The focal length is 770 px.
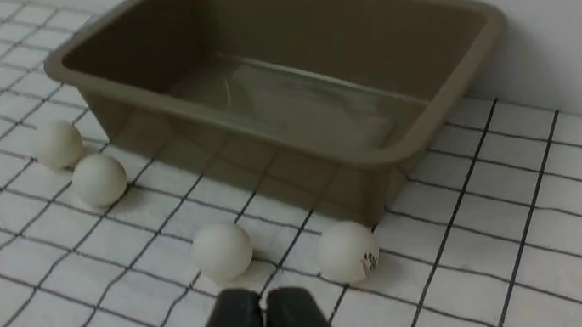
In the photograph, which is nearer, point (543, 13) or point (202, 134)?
point (202, 134)

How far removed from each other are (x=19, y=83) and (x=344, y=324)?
1.406ft

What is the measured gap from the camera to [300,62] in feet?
2.360

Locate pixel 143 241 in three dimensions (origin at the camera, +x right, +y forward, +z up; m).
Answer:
(-0.107, 0.552, -0.057)

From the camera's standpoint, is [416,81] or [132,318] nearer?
[132,318]

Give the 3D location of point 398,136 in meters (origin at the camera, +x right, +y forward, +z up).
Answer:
(0.088, 0.640, 0.022)

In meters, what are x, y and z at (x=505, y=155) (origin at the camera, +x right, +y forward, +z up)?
(0.165, 0.612, 0.006)

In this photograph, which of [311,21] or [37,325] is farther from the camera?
[311,21]

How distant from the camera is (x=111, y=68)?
651 mm

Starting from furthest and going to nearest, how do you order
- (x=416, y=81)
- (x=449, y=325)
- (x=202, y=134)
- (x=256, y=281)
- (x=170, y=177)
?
(x=416, y=81) > (x=170, y=177) > (x=202, y=134) > (x=256, y=281) > (x=449, y=325)

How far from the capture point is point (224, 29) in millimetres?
739

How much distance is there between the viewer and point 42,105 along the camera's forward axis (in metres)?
0.704

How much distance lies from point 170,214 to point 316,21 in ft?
0.757

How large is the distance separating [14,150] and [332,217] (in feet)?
0.939

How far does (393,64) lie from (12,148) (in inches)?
13.34

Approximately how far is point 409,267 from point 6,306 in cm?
27.1

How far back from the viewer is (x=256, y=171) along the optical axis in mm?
566

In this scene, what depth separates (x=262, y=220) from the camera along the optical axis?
22.29 inches

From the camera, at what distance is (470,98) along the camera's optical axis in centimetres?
67.6

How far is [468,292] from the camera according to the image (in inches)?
19.80

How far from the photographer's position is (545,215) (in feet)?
1.825

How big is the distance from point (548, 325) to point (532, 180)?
0.140m

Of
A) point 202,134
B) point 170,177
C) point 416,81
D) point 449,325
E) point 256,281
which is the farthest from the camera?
point 416,81
